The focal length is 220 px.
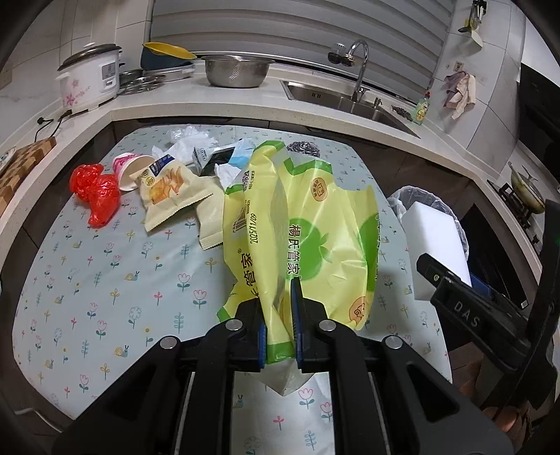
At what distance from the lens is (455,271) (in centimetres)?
15.6

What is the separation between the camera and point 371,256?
5.58 inches

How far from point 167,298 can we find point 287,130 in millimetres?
533

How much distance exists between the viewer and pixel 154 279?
0.746 ft

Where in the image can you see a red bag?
[95,191]

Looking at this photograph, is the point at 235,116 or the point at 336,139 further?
the point at 336,139

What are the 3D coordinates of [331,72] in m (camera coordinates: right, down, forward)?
(0.278, -0.841, 0.926)

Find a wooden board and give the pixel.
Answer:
(21, 165)

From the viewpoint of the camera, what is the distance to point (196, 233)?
0.940ft

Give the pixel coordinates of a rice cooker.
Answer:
(89,79)

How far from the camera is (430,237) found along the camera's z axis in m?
0.173

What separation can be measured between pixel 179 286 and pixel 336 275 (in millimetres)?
188

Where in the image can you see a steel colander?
(236,70)

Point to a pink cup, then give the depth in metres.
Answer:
[131,170], 0.305 metres

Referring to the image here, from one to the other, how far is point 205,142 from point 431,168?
32.99 inches

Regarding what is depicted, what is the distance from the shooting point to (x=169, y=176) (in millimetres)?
289

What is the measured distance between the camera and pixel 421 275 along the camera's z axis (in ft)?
0.530

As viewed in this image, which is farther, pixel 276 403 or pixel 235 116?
pixel 235 116

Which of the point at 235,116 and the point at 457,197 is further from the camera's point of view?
the point at 457,197

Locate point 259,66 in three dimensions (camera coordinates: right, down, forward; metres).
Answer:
(-0.072, -0.556, 0.594)

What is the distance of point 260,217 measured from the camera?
0.107 metres

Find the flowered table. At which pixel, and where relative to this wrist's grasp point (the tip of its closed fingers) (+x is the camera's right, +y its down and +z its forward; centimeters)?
[105,280], offset (-22.8, 3.5, 7.6)

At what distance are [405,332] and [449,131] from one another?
1.233m
